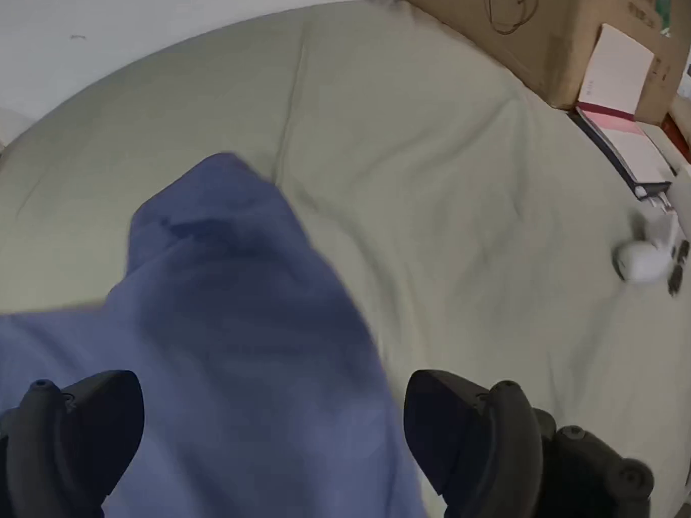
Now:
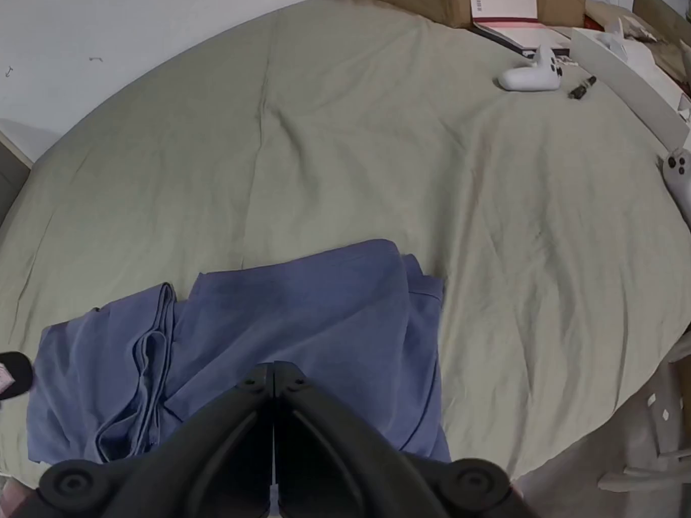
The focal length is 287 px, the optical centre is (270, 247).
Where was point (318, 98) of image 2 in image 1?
[371, 239]
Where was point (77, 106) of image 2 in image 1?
[54, 91]
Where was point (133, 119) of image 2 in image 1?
[96, 143]
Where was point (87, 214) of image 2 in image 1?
[20, 306]
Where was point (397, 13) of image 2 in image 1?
[479, 59]
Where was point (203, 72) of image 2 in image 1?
[196, 89]
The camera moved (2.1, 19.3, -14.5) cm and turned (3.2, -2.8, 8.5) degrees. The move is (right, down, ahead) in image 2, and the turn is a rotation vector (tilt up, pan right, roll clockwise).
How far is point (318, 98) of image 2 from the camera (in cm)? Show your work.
In image 1: (371, 239)
Lens distortion: too large to triangulate
Depth by eye ≈ 34.9 cm
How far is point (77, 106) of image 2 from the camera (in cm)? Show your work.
In image 1: (54, 91)
Lens distortion: too large to triangulate
Depth by eye ≈ 89.3 cm
